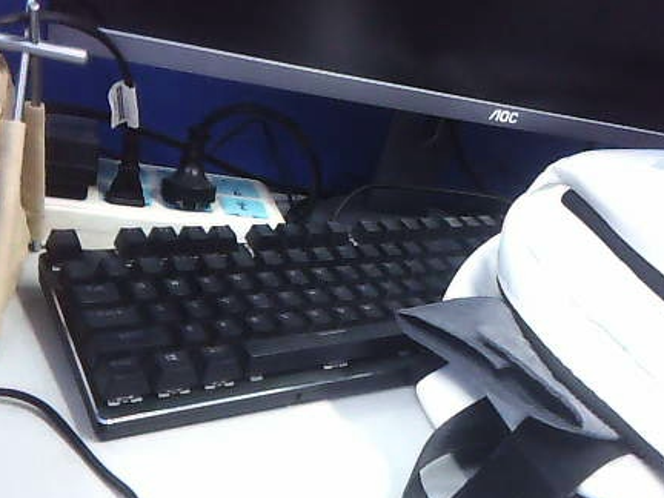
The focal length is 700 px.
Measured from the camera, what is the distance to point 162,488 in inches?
12.09

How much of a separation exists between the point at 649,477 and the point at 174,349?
230 mm

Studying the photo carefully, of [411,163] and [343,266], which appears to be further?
[411,163]

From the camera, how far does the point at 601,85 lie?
55.0 centimetres

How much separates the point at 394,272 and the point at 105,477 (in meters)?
0.23

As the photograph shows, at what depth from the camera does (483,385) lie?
329mm

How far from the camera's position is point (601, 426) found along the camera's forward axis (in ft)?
1.02

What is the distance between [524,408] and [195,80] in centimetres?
36.0

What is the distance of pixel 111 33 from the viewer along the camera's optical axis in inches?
16.10

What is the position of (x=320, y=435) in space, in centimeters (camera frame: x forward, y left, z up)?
(36.3, 0.6, -9.9)

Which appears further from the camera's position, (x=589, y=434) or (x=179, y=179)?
(x=179, y=179)

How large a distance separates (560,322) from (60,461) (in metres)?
0.25

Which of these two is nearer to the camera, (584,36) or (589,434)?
(589,434)

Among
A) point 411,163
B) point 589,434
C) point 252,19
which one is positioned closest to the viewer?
point 589,434

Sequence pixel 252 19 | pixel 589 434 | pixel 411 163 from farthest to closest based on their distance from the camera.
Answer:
pixel 411 163 → pixel 252 19 → pixel 589 434

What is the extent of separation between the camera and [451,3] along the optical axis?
47.5 cm

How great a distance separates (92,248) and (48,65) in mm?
148

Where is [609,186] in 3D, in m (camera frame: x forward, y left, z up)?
(0.387, -0.153, 0.034)

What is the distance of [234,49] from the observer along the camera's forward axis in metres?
0.44

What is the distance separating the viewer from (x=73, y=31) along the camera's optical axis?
399 mm

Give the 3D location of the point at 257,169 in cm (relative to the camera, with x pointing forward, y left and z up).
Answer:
(60.0, 6.3, 6.7)

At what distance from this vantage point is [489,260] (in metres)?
0.42

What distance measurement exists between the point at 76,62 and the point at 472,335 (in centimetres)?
23.3
